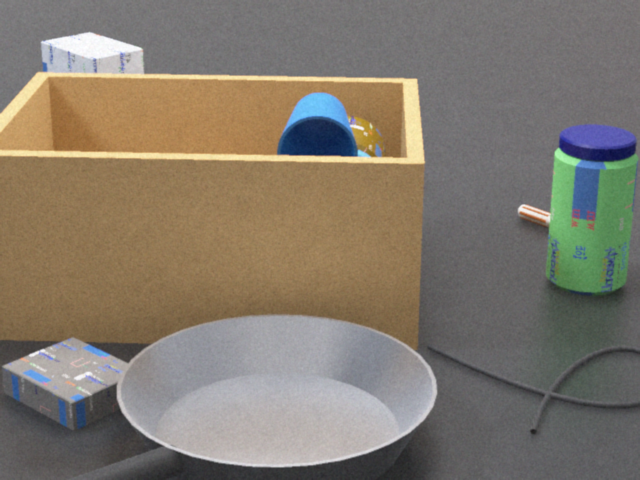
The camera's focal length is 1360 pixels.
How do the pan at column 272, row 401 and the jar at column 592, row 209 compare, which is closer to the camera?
pan
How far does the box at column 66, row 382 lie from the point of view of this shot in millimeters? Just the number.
1064
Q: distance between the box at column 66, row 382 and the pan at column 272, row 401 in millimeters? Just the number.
162
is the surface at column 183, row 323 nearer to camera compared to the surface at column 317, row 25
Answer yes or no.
yes
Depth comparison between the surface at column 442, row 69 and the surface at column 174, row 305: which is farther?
surface at column 442, row 69
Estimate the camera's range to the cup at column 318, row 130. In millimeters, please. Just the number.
1266
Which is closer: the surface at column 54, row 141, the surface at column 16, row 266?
surface at column 16, row 266
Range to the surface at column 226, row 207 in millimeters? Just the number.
1134
